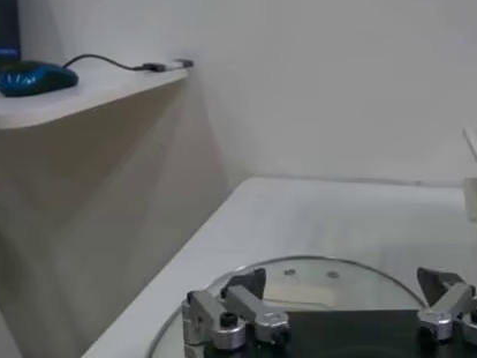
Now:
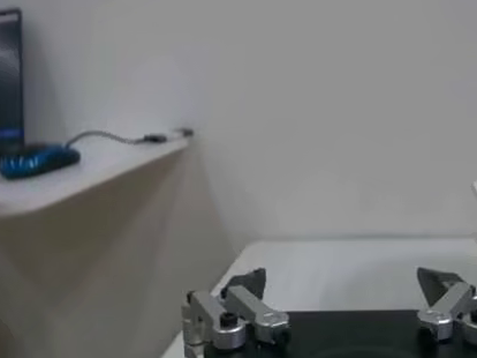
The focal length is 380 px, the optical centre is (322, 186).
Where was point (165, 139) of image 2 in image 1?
[164, 68]
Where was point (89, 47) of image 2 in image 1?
out of view
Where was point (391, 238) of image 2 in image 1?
[384, 183]
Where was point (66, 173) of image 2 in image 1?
[63, 94]
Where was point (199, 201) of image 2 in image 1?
[197, 135]
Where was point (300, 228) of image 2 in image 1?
[295, 167]
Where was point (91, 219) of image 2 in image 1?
[90, 147]
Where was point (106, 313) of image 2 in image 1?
[105, 239]
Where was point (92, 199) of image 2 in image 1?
[91, 126]
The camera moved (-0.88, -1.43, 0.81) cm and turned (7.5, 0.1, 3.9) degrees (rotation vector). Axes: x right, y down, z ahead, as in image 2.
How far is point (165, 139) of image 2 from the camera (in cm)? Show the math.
In image 1: (164, 68)
Lens distortion: small
With the camera's turn undone = (164, 68) rotated by (-7.5, -0.1, -3.9) degrees = (162, 131)
Shift in y = 131 − 139 = -8 px, too small to triangulate
Depth by eye ≈ 63.9 cm
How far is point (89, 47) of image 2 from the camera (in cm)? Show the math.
In image 1: out of view, so can't triangulate
Depth by eye ≈ 68.0 cm
